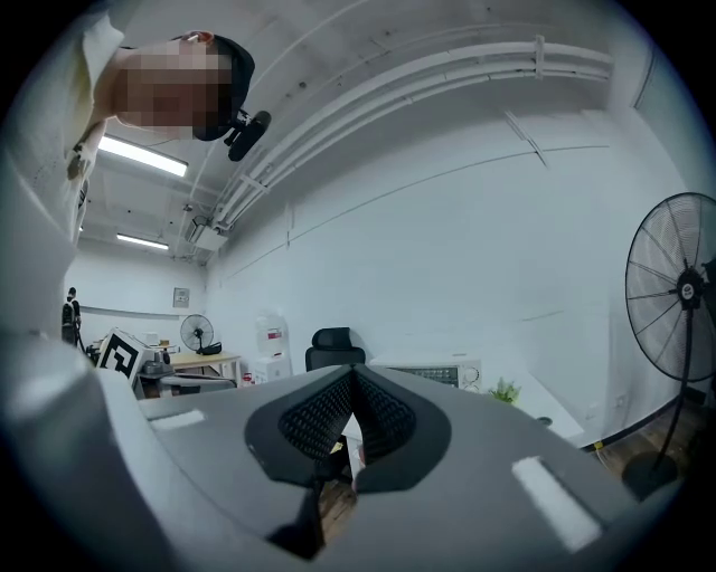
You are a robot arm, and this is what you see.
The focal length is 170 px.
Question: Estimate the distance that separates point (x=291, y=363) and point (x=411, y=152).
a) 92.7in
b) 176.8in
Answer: a) 92.7in

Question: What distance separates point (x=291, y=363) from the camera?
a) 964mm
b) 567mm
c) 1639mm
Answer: c) 1639mm

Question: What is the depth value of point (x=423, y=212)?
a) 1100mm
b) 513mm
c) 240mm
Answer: a) 1100mm

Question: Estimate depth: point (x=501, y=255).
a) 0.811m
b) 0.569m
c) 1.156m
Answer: a) 0.811m

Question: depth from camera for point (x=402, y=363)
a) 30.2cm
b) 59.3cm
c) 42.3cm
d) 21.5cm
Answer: b) 59.3cm

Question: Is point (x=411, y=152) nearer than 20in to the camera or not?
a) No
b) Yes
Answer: a) No

